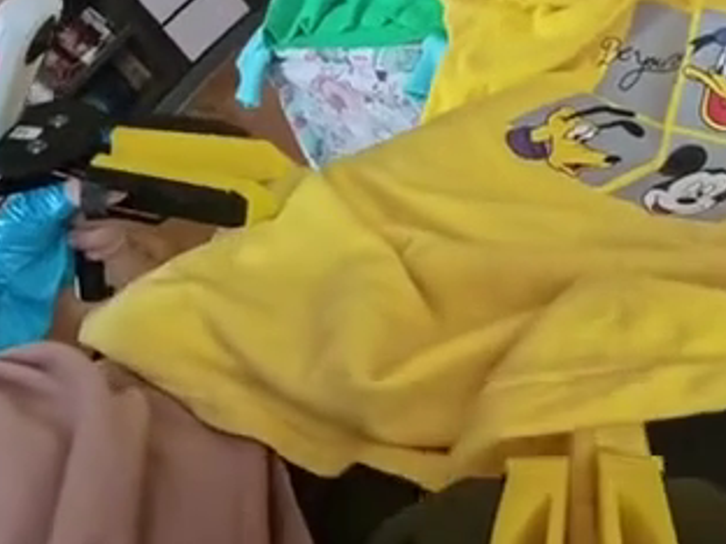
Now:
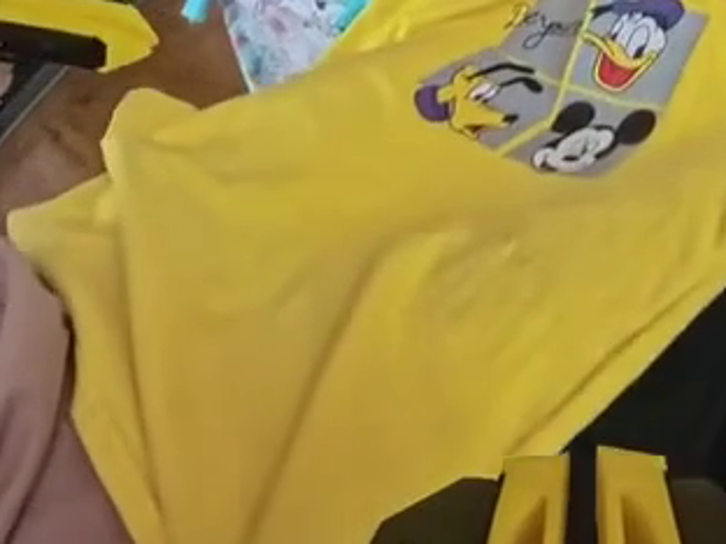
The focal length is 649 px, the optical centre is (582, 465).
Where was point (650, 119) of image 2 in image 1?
out of view
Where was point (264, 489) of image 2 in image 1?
out of view
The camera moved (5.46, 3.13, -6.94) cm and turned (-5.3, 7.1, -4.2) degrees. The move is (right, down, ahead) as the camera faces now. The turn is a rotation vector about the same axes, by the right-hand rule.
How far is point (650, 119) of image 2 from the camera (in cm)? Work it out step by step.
In image 1: out of view, so can't triangulate
Estimated depth ≈ 53.2 cm
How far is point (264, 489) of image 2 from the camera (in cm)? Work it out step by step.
In image 1: out of view, so can't triangulate
Estimated depth ≈ 30.7 cm
